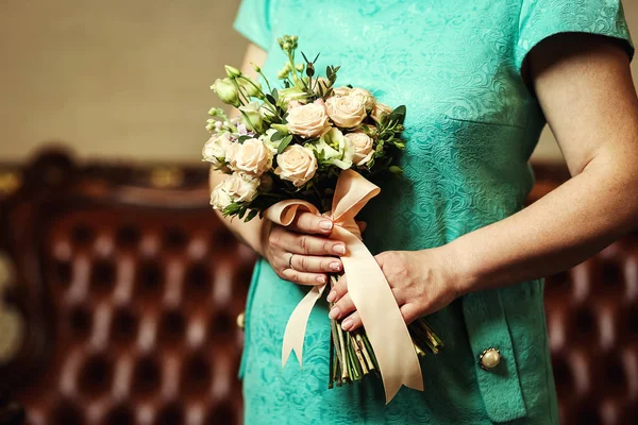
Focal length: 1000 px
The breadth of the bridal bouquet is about 21.3 centimeters.
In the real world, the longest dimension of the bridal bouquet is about 37.3 centimeters.
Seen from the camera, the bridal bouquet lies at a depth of 102.2 centimeters.
